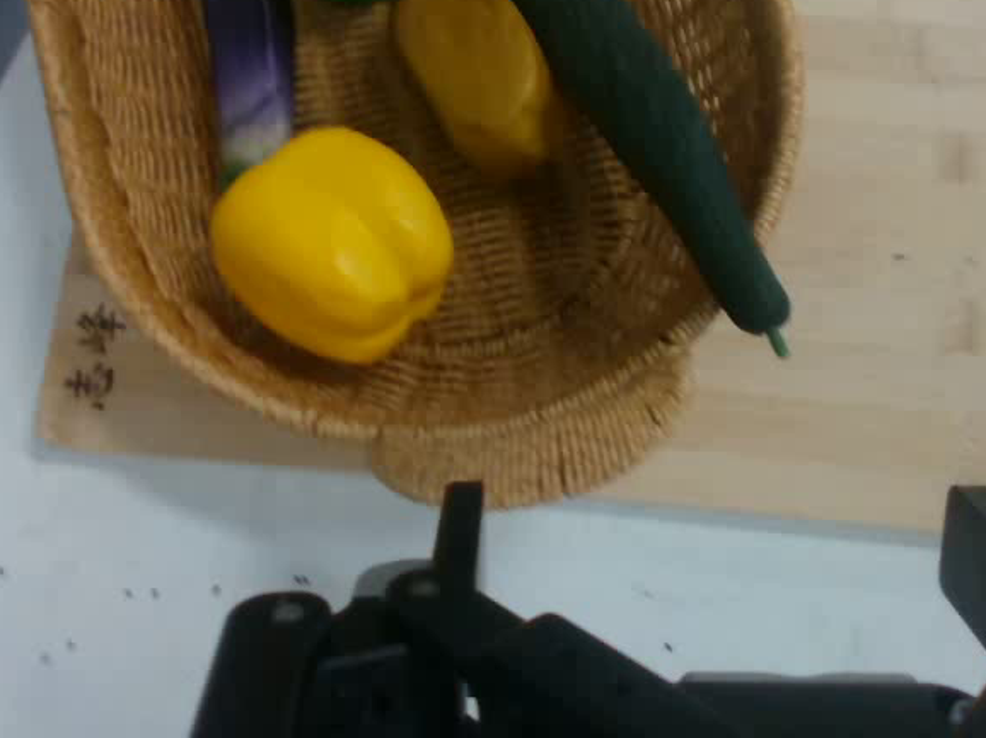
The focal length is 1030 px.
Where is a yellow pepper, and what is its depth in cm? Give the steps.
Position in the image: (328, 236)
Opposite edges: (259, 163), (411, 325)
Size in the image = sqrt((411 - 259)^2 + (325 - 163)^2) = 222 px
True size ≈ 7.7 cm
Depth = focal length * true size / size in the image = 1030 * 7.7 / 222 = 35.7 cm
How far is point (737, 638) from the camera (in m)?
0.387
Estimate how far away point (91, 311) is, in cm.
41.9
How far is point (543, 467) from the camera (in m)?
0.364
